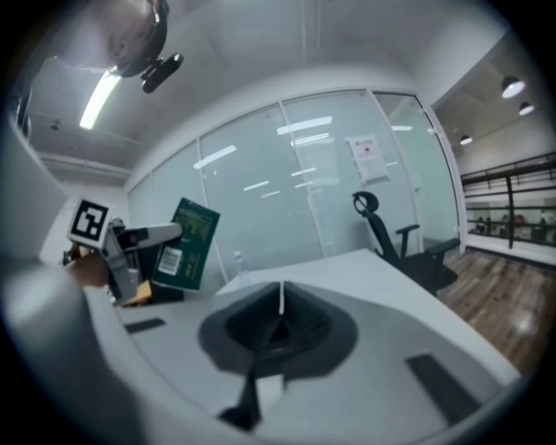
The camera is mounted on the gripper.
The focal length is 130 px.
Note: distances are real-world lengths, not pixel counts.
[INFO] the point at x=242, y=220 to the point at x=386, y=141 dist: 1.72 metres
[INFO] less depth (the point at x=201, y=150 vs the point at x=354, y=155): The point at x=354, y=155
[INFO] measured distance the point at x=234, y=200 to the point at x=354, y=155: 1.28 metres
[INFO] measured depth of the point at x=222, y=230: 1.33 metres
[INFO] distance from camera to the point at x=374, y=114: 1.03 metres
[INFO] the point at x=386, y=141 distance from lens: 1.03 metres
